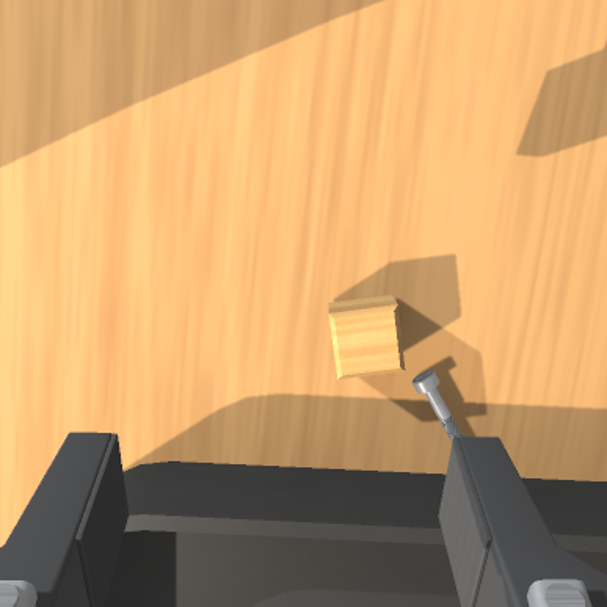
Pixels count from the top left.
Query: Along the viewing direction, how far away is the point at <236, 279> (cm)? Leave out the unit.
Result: 20.0
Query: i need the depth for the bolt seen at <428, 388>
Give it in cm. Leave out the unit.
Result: 19.6
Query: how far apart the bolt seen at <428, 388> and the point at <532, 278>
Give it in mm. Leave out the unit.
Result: 45
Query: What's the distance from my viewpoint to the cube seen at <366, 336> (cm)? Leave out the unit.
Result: 18.2
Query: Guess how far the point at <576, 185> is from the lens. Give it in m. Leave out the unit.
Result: 0.191
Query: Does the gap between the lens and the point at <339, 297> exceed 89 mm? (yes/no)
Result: Yes.
